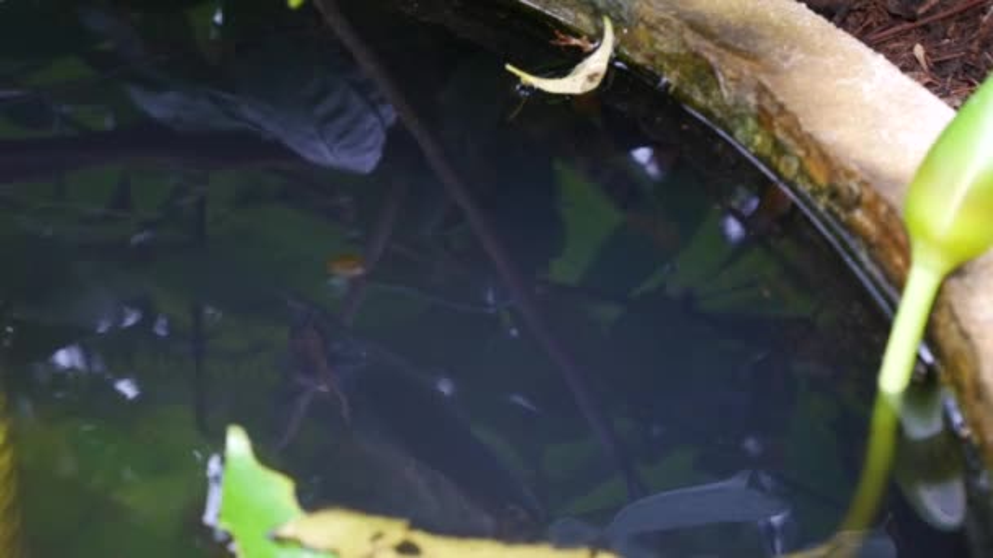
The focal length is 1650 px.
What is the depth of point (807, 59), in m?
0.950
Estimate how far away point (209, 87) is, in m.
1.070
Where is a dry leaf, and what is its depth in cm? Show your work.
Pixel: (577, 74)
Edge pixels: (525, 84), (613, 51)
Size in pixels = √((613 - 525)² + (84 - 51)²) = 94 px
Physical size ≈ 6.0 cm
Depth = focal length × physical size / size in pixels = 1650 × 6.0 / 94 = 105.3 cm
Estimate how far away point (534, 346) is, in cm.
90.1
